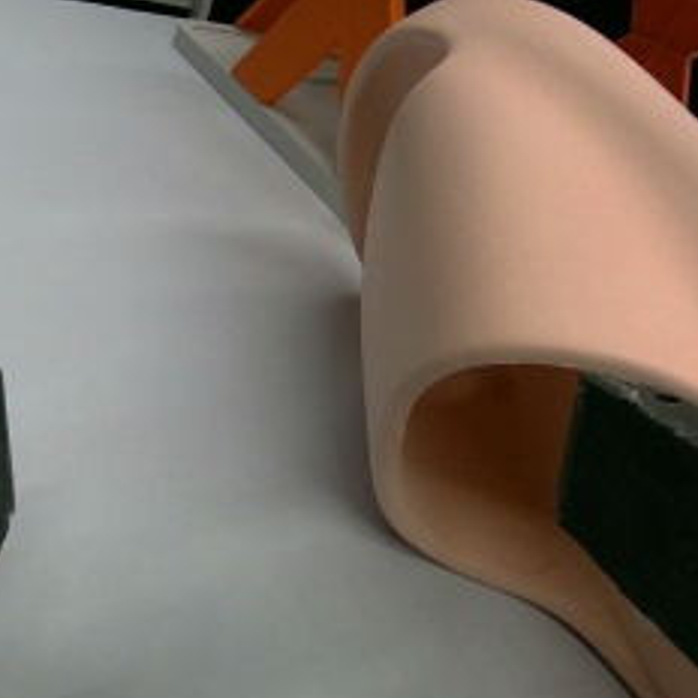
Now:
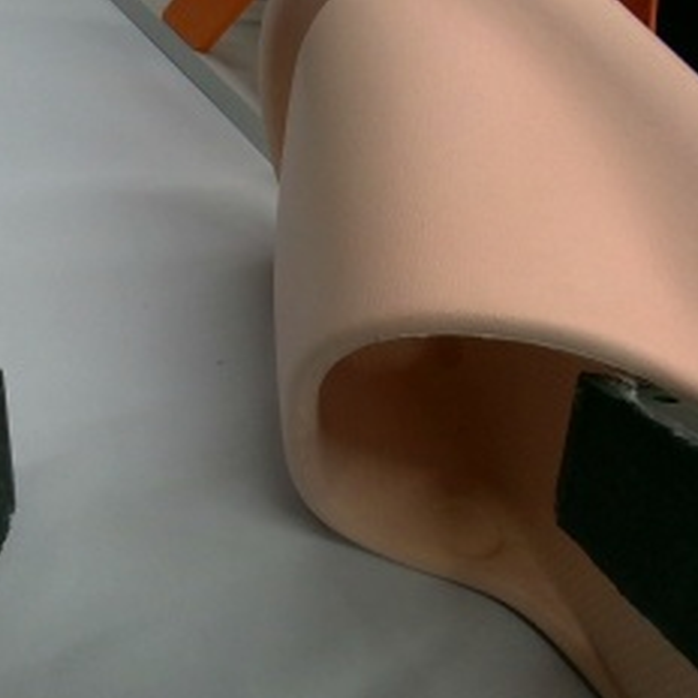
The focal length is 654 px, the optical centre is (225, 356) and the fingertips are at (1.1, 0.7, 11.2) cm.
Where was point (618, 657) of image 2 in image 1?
[657, 667]
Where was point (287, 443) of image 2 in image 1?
[370, 457]
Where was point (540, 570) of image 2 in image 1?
[586, 586]
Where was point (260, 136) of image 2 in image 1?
[323, 184]
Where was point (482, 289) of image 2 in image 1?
[563, 327]
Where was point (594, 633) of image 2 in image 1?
[636, 645]
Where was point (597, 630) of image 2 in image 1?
[638, 643]
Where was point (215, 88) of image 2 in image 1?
[279, 139]
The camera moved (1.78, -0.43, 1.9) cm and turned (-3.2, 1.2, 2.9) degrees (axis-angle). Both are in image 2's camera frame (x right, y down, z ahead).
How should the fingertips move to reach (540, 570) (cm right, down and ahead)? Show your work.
In image 1: (586, 586)
Lens distortion: small
With the camera's turn undone = (586, 586) rotated by (3.2, -1.2, -2.9) degrees = (572, 526)
Parallax in y = 526 - 570 = -44 px
Pixels from centre = 526 - 356 = 170 px
Depth = (focal length * move down - pixels from centre * move ahead) / parallax = (654 * (-0.43) - 170 * 1.9) / (-44) = (-281.22 - 323) / (-44) = -604.22 / (-44) = 13.7 cm
Right of the camera = (x - centre x) * depth / focal length = (540 - 225) * 13.7 / 654 = 6.6 cm
Down from the camera = (y - centre y) * depth / focal length = (570 - 356) * 13.7 / 654 = 4.5 cm
From the fingertips = (right, down, depth) - fingertips = (6.6, 4.5, 13.7) - (1.1, 0.7, 11.2) = (5.5, 3.8, 2.5) cm
Between the fingers? no
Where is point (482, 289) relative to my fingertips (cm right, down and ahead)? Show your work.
In image 1: (563, 327)
Lens distortion: small
With the camera's turn undone = (563, 327) rotated by (3.2, -1.2, -2.9) degrees = (545, 274)
Parallax in x = 545 - 482 = 63 px
Pixels from centre = 545 - 225 = 320 px
Depth = (focal length * move right - pixels from centre * move ahead) / parallax = (654 * 1.78 - 320 * 1.9) / 63 = (1164.12 - 608) / 63 = 556.12 / 63 = 8.8 cm
Right of the camera = (x - centre x) * depth / focal length = (482 - 225) * 8.8 / 654 = 3.5 cm
Down from the camera = (y - centre y) * depth / focal length = (289 - 356) * 8.8 / 654 = -0.9 cm
From the fingertips = (right, down, depth) - fingertips = (3.5, -0.9, 8.8) - (1.1, 0.7, 11.2) = (2.4, -1.6, -2.4) cm
Between the fingers? no
